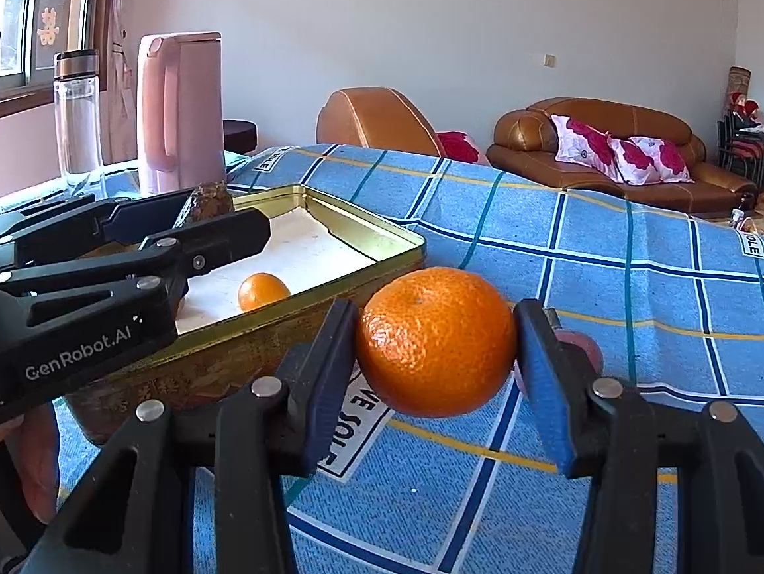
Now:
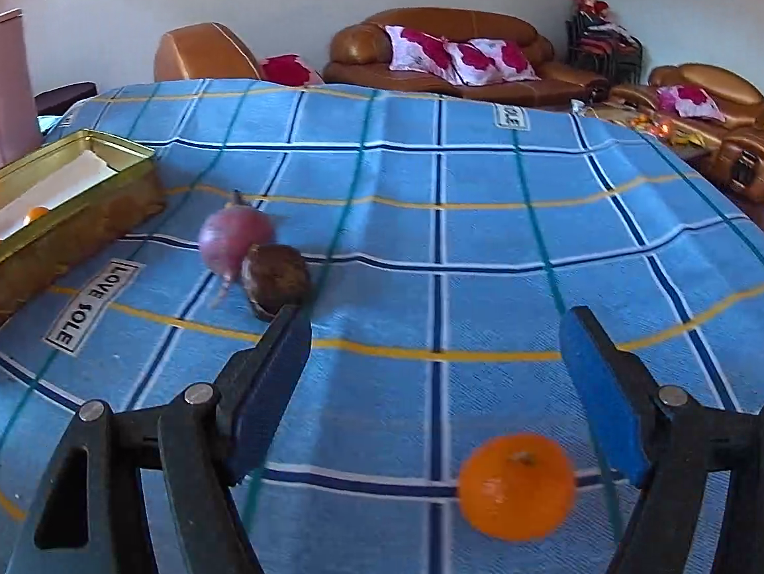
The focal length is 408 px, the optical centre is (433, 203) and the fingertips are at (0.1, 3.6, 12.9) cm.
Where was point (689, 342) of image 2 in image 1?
out of view
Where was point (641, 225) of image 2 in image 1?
out of view
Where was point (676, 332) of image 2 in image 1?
out of view
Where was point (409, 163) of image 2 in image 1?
[674, 286]
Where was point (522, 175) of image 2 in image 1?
out of view
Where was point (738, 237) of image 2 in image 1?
out of view
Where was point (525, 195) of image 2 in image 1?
out of view
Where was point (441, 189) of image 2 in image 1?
[707, 317]
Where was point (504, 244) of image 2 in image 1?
out of view
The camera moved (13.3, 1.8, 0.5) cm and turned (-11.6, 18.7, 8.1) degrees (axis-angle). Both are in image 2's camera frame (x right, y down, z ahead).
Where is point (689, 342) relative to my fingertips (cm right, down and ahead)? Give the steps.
Match in image 1: out of view, so can't triangulate
Depth by eye ≈ 19.3 cm
Right of the camera ≈ 14.9 cm
Down from the camera ≈ 8.1 cm
Offset = (right, down, depth) - fingertips = (14.9, 8.1, 19.3) - (0.1, 3.6, 12.9) = (14.8, 4.5, 6.4) cm
Between the fingers? no
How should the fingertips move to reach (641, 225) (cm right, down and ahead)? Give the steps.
Match in image 1: out of view, so can't triangulate
Depth by eye ≈ 29.0 cm
Right of the camera ≈ 16.4 cm
Down from the camera ≈ 1.7 cm
Offset = (right, down, depth) - fingertips = (16.4, 1.7, 29.0) - (0.1, 3.6, 12.9) = (16.3, -1.9, 16.1) cm
Between the fingers? no
